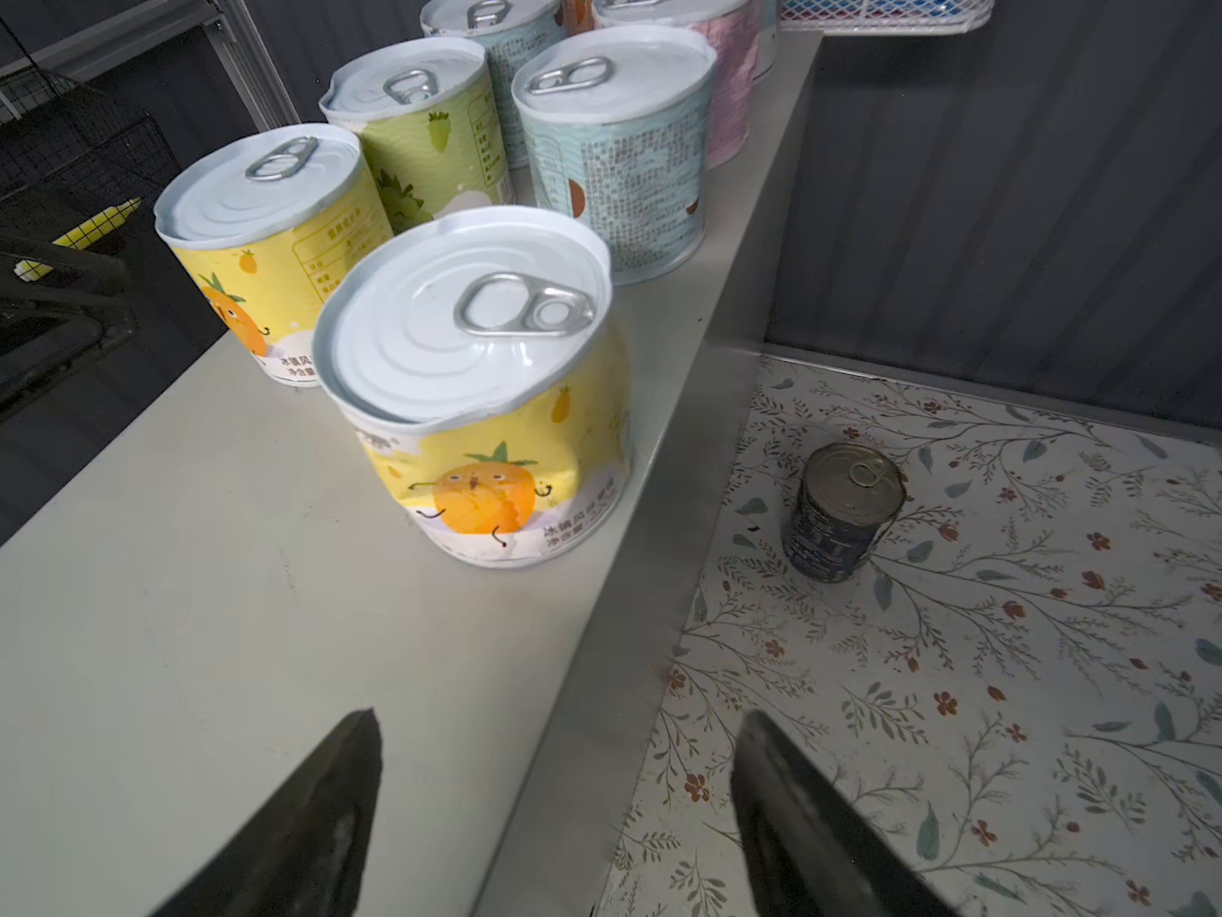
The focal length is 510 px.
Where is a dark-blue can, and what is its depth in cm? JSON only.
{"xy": [845, 513], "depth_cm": 40.0}
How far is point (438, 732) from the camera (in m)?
0.12
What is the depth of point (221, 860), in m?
0.06
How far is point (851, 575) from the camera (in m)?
0.47
